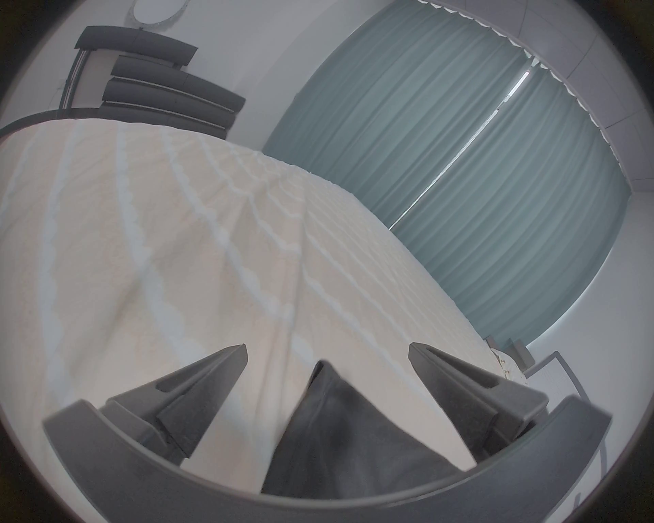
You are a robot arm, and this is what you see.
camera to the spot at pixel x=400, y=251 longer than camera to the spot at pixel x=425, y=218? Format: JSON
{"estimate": false}
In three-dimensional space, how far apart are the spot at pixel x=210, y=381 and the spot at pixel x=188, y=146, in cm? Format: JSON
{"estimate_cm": 34.4}
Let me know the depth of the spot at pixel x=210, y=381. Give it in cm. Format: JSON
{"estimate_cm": 5.5}
